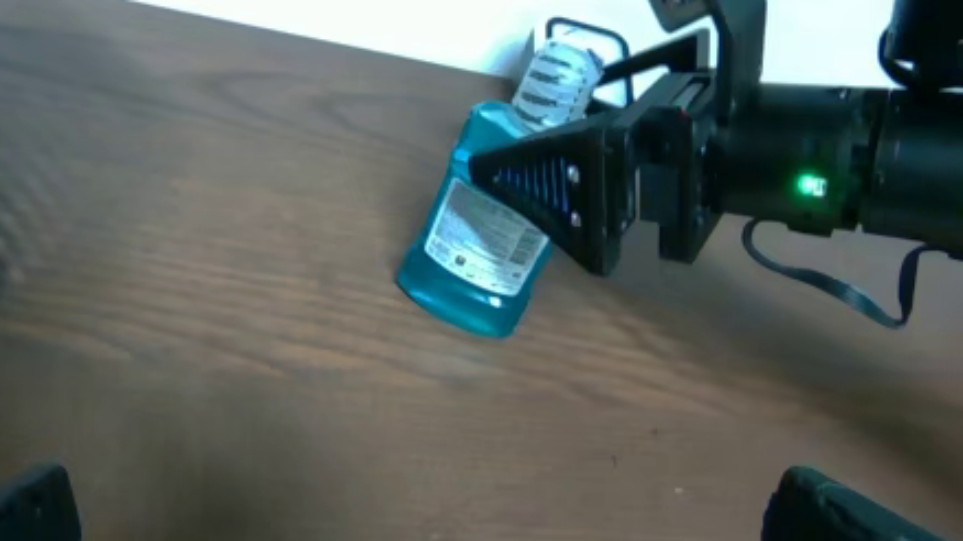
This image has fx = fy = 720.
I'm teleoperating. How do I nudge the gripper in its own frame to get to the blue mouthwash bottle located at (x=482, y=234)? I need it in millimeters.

The hand-frame displacement from the fingertips to the blue mouthwash bottle located at (x=482, y=234) is 36 mm right, 87 mm down and 280 mm forward.

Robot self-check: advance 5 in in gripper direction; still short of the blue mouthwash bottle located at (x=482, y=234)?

yes

